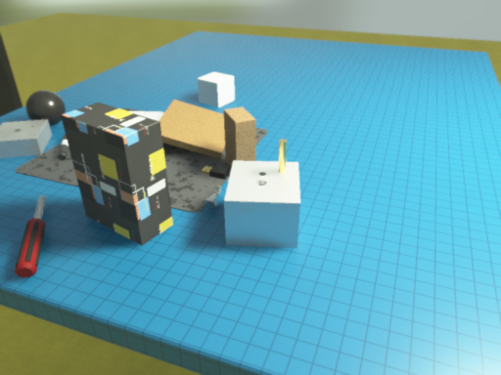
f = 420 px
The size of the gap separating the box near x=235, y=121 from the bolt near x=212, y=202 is 4.2 centimetres.
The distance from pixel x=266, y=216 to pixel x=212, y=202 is 8.8 centimetres.
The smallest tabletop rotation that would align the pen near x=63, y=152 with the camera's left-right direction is 75°.
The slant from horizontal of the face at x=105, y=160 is 90°.
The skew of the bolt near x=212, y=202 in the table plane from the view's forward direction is 11°.
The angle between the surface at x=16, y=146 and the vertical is 0°.
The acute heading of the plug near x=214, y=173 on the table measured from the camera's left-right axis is 23°.
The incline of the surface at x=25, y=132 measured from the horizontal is 1°.
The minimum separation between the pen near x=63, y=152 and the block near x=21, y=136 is 2.2 centimetres.
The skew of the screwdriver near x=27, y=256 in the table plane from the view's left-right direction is 74°.
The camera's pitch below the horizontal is 31°.
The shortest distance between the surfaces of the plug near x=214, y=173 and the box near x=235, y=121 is 0.7 centimetres.
